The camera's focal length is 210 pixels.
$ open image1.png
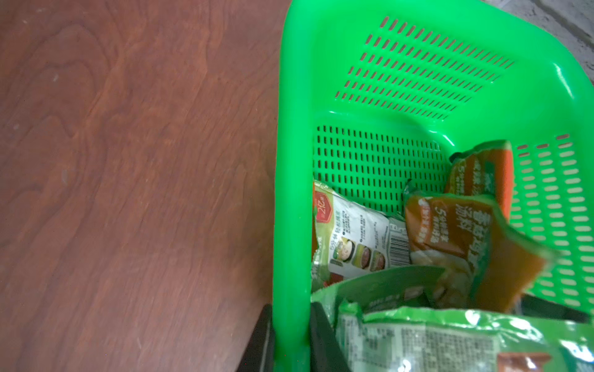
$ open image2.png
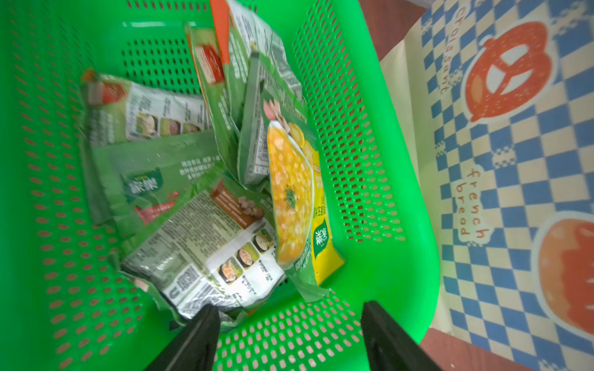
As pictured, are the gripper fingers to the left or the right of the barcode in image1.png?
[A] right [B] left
B
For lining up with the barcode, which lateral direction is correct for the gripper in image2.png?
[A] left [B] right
A
